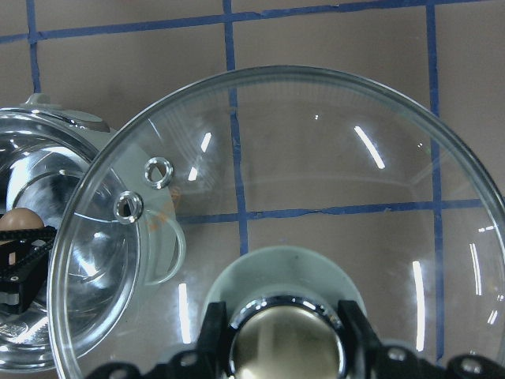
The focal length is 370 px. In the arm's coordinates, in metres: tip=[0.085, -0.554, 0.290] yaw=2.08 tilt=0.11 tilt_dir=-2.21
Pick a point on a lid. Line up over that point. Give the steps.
Lid: pixel (278, 167)
Spot straight below the gripper: (281, 321)
Gap right in the picture ≈ 0.004 m
Gap up in the picture ≈ 0.081 m
Picture right, in the arm's axes = (cos(yaw), sin(yaw)) = (cos(2.08), sin(2.08)) = (-0.487, 0.873)
Picture up, in the arm's axes = (-sin(yaw), cos(yaw)) = (-0.873, -0.487)
Move = gap right · picture right + gap up · picture up = 0.004 · (-0.487, 0.873) + 0.081 · (-0.873, -0.487) = (-0.073, -0.036) m
New position = tip + move = (0.085, -0.554) + (-0.073, -0.036) = (0.012, -0.590) m
Distance to move = √((-0.073)² + (-0.036)²) = 0.081 m
Lined up before moving (within 0.02 m)? 0.081 ≥ 0.02, so no
